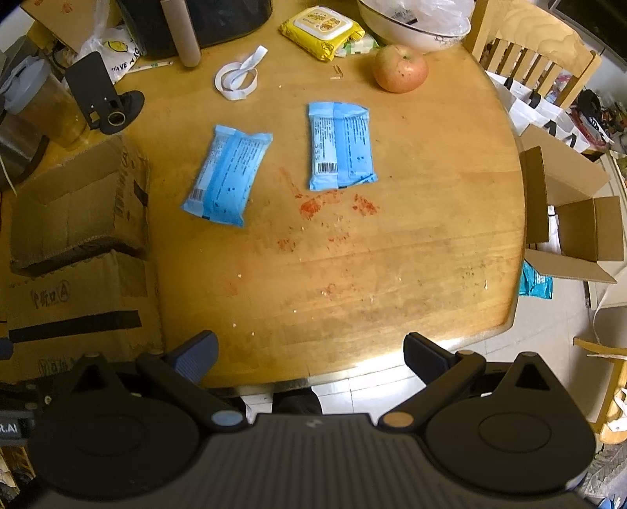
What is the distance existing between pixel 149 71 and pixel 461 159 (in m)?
0.53

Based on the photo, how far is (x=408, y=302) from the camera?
1.020ft

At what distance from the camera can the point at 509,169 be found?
34.6 centimetres

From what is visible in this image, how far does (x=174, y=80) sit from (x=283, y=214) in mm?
307

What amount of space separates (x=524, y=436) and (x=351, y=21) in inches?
19.37

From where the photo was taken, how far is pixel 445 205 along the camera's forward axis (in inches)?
13.06

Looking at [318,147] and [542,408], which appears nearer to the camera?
[542,408]

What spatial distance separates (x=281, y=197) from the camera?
32.9 cm

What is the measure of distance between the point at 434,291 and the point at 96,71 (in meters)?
0.53

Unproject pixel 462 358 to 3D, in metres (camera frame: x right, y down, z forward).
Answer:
(0.051, 0.032, 0.086)

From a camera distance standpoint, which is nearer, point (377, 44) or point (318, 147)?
point (318, 147)

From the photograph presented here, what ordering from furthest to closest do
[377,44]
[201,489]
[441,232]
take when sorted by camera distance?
[377,44], [441,232], [201,489]

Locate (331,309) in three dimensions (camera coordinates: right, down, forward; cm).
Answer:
(2.1, 4.9, 30.8)

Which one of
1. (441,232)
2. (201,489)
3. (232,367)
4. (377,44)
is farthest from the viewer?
(377,44)

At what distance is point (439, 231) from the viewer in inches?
12.82

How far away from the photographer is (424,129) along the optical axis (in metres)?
0.35

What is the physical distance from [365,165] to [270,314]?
0.20 meters

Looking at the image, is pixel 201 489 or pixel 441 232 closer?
pixel 201 489

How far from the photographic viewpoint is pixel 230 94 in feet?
1.12

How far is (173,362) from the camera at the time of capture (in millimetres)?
90

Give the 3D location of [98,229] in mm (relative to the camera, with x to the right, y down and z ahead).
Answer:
(-287, -45, 314)

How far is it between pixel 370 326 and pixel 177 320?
215mm

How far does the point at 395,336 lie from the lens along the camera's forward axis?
0.30 metres
